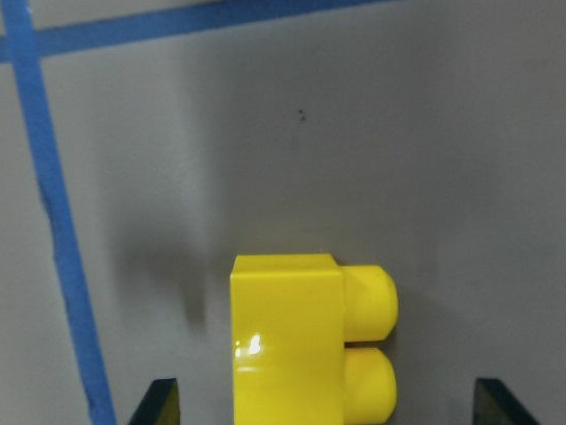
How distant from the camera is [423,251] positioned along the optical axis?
178 millimetres

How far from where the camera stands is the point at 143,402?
0.428 ft

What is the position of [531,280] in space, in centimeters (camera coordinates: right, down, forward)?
(9.3, 2.6, 18.0)

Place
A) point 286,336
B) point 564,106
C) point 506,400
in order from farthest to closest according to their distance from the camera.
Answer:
point 564,106, point 286,336, point 506,400

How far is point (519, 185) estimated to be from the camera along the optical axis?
17.6cm

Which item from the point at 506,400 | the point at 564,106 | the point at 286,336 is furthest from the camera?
the point at 564,106

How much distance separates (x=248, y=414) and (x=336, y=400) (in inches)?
1.13

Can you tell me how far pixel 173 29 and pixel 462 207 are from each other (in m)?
0.121

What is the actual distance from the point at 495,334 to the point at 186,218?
12.4cm

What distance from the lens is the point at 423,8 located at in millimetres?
168

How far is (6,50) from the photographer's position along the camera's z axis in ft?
0.547

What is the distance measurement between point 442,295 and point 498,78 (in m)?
0.081

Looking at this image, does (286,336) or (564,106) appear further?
(564,106)

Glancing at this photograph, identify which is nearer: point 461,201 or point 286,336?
point 286,336

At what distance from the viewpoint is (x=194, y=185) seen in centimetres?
17.4

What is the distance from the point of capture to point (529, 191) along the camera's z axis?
176mm

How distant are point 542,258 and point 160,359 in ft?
0.484

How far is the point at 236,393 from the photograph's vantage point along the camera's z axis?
6.05 inches

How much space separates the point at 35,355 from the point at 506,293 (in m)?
0.177

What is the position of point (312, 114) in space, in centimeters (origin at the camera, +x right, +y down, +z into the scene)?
(1.1, -3.5, 17.1)

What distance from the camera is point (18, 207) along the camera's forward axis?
17.4cm

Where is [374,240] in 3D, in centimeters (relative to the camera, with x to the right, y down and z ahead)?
(3.4, 1.0, 17.7)

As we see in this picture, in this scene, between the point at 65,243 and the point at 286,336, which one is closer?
the point at 286,336
